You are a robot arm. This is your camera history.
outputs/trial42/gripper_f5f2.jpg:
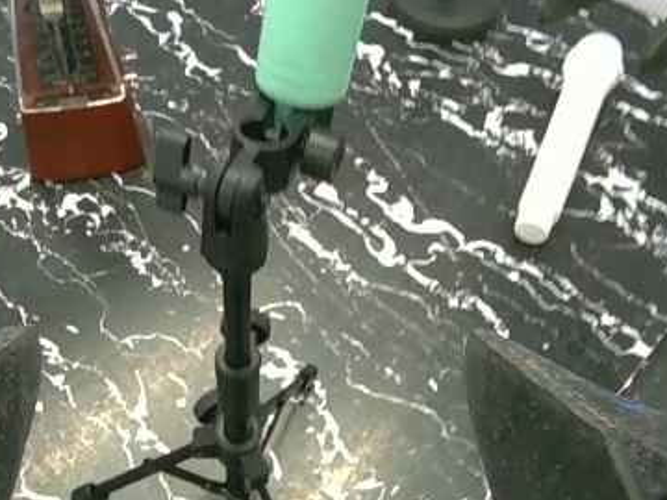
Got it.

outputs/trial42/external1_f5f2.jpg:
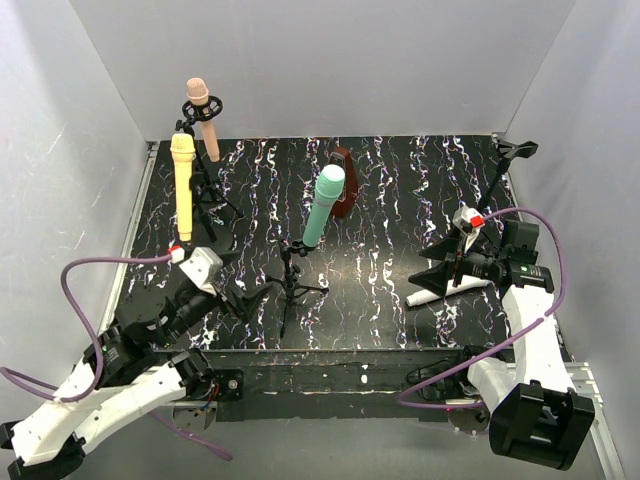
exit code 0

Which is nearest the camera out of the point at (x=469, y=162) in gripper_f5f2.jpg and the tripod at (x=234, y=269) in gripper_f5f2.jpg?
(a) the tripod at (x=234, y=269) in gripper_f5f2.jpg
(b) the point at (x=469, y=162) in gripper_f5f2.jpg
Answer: a
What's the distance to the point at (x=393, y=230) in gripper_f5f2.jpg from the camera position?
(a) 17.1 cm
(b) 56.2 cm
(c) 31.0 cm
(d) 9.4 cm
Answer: b
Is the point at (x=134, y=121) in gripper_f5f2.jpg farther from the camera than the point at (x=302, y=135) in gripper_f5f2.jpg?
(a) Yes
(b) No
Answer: a
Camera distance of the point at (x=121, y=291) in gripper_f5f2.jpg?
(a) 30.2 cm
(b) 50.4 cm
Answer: b
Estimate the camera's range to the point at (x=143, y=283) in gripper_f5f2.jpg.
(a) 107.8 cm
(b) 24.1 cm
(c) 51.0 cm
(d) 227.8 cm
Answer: c
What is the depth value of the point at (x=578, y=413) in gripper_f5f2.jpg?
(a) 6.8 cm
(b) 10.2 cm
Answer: b
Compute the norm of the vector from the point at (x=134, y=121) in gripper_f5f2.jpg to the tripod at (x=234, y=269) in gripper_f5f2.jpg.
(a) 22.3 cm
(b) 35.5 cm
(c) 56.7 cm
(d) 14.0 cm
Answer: b
